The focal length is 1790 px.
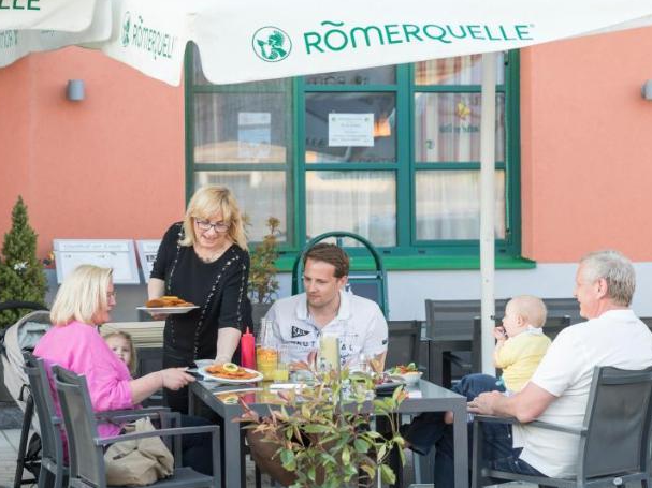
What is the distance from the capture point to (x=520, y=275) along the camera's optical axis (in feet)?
36.8

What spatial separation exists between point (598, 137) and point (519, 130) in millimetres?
496

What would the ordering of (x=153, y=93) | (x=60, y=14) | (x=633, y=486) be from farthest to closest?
1. (x=153, y=93)
2. (x=633, y=486)
3. (x=60, y=14)

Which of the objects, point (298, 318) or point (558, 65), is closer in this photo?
point (298, 318)

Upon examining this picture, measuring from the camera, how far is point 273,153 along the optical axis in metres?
11.3

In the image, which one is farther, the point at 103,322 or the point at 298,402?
the point at 103,322

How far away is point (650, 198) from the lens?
11397mm

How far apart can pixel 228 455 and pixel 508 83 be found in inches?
228

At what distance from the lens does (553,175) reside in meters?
11.3

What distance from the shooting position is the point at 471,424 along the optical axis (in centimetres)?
674

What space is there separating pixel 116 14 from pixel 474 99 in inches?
196

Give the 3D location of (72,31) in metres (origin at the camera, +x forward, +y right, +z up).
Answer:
(6.81, -0.97, 0.81)

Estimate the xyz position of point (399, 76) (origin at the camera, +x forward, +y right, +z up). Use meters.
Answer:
(11.37, 0.46, 1.06)

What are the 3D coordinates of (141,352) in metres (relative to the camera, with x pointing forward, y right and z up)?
(8.26, -0.86, -0.50)

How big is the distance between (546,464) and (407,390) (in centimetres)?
55

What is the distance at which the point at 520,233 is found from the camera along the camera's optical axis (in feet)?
37.5

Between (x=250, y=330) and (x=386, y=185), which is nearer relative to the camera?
(x=250, y=330)

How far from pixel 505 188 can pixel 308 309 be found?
14.7 feet

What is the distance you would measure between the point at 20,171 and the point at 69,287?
13.8 ft

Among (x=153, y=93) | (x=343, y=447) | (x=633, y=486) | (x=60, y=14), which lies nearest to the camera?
(x=343, y=447)

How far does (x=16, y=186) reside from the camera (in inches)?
419

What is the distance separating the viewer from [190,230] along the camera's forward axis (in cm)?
744

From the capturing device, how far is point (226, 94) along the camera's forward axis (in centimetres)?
1127
